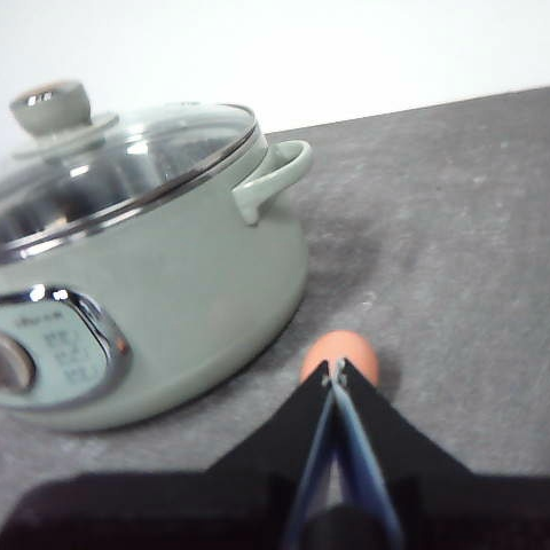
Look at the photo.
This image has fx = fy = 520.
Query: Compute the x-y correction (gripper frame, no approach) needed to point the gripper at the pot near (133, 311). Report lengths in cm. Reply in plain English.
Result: The gripper should go 10.8 cm to the left and 4.7 cm down.
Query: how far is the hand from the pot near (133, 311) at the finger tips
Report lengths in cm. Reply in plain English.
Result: About 18.0 cm straight-line.
